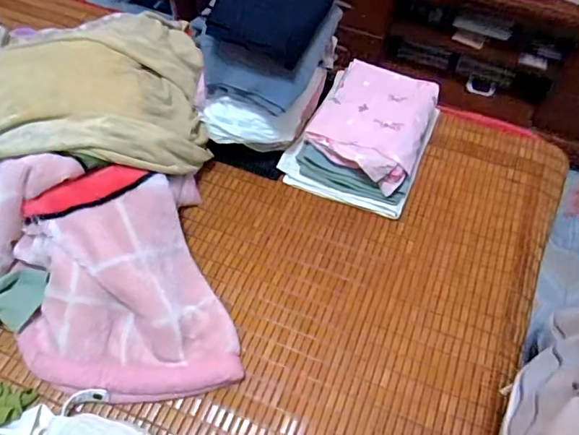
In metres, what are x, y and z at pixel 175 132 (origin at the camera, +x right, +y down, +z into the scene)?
(-0.215, -0.160, 0.919)

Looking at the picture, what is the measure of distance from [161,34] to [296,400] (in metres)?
0.83

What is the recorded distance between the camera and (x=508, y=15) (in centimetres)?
144.0

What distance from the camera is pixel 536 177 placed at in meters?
1.04

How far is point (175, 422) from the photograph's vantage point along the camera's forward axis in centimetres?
76.1

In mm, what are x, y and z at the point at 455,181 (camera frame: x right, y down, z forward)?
(351, -75, 1027)

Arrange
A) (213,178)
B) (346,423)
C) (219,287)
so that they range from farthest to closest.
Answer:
1. (213,178)
2. (219,287)
3. (346,423)

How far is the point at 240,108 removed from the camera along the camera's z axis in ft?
3.11

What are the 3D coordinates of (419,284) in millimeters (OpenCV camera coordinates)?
(239, 123, 899)

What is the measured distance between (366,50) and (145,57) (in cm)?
95.5

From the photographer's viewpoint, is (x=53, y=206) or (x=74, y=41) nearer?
(x=53, y=206)

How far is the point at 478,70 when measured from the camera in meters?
1.65

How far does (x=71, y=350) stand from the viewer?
73.5 cm

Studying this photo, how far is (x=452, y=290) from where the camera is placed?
2.912 feet

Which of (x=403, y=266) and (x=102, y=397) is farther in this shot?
(x=403, y=266)

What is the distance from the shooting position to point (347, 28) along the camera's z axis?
5.434 ft

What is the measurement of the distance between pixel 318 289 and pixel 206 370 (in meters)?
0.25

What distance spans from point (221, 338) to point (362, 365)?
23.9cm

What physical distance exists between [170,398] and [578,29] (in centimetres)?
141.1

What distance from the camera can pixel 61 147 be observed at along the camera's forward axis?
2.620 ft

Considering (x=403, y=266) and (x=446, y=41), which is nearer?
(x=403, y=266)

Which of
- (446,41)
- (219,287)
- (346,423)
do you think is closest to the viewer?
(346,423)

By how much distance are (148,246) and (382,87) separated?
58.6 centimetres
